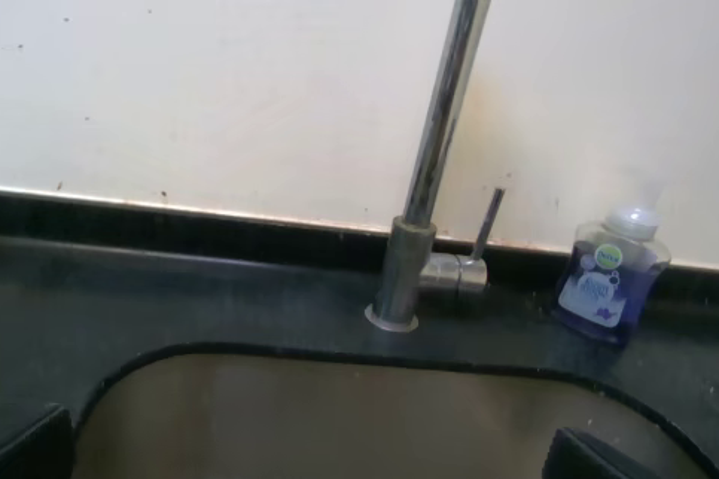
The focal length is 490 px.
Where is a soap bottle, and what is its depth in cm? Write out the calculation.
Pixel: (620, 259)
Endpoints: (591, 335), (637, 207)
Span in pixels = √((637 - 591)² + (335 - 207)²) = 136 px
Real span ≈ 11.9 cm
Distance = focal length · real span / span in pixels = 490 · 11.9 / 136 = 42.9 cm
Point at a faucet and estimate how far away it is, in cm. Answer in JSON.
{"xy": [416, 268], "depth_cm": 39.3}
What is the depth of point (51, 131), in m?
0.445
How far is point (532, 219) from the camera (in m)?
0.497
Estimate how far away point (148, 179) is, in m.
0.467
